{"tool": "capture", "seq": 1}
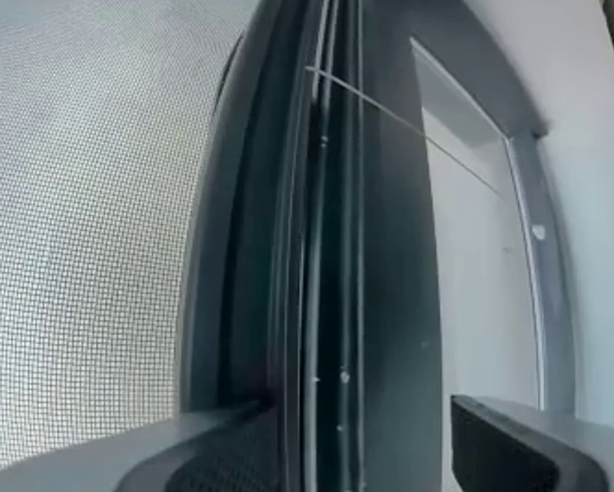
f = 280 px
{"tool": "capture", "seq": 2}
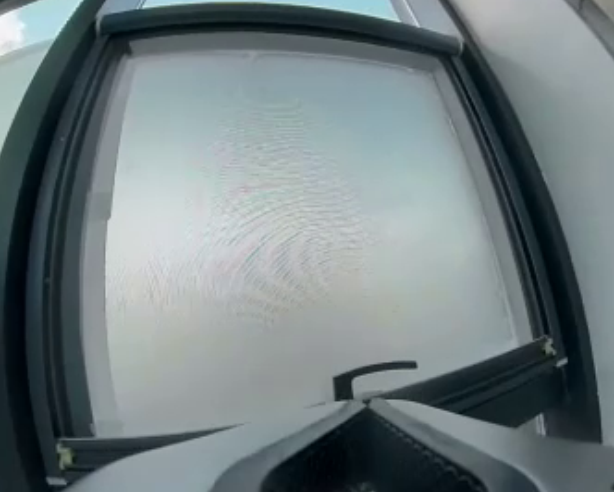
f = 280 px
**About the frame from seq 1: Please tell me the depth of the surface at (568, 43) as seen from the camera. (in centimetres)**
Approx. 40.3cm.

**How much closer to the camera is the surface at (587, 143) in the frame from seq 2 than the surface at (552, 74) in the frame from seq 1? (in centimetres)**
14.7cm.

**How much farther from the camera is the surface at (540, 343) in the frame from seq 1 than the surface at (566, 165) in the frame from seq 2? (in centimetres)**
9.6cm.

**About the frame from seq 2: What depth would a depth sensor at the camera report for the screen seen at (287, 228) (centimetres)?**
Approx. 46.3cm.

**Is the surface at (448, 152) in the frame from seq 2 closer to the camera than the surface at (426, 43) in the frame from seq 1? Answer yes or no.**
No.

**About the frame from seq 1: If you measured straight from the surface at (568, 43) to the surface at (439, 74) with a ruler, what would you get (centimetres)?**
Approx. 34.0cm.

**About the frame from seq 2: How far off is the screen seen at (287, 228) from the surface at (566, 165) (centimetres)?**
Approx. 53.9cm.

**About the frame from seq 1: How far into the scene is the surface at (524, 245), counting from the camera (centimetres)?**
Approx. 57.0cm.

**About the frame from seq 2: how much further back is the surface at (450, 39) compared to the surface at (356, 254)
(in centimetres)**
Approx. 10.3cm.

